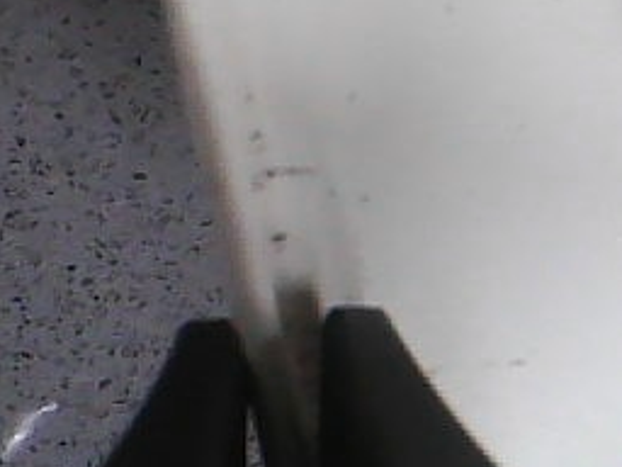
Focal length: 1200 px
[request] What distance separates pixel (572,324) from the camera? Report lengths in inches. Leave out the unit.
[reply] 5.6
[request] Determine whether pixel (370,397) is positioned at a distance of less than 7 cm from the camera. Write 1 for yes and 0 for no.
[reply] 0
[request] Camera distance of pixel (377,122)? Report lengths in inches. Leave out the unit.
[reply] 5.1
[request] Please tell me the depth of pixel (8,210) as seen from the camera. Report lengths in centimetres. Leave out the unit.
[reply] 28.3
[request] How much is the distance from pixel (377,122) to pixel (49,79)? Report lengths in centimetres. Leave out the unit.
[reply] 17.0
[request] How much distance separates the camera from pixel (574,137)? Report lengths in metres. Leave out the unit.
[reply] 0.138
